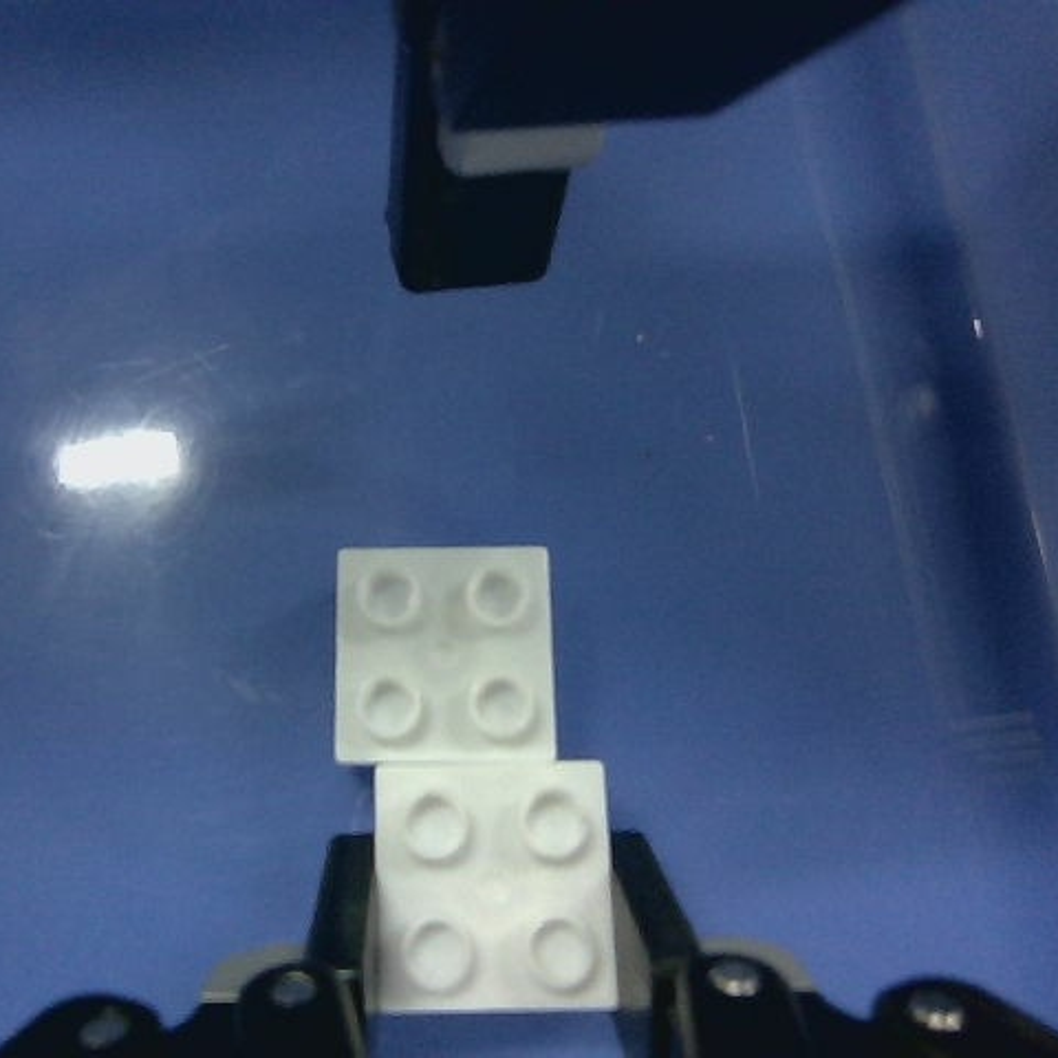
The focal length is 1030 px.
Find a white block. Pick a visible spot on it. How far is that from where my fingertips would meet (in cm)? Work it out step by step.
Where the fingertips would meet: pixel (485, 898), depth ≈ 16.0 cm
White block: pixel (441, 627), depth ≈ 15.0 cm
Ahead = object depth - fingertip depth = 15.0 - 16.0 = -1.0 cm
Right of the fingertips ≈ -0.7 cm
Down from the fingertips ≈ -4.3 cm
Straight-line distance = sqrt(ahead^2 + right^2 + down^2) = sqrt((-1.0)^2 + (-0.7)^2 + (-4.3)^2) = 4.5 cm
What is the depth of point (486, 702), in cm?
14.7
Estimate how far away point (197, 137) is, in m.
0.20
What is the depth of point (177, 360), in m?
0.19
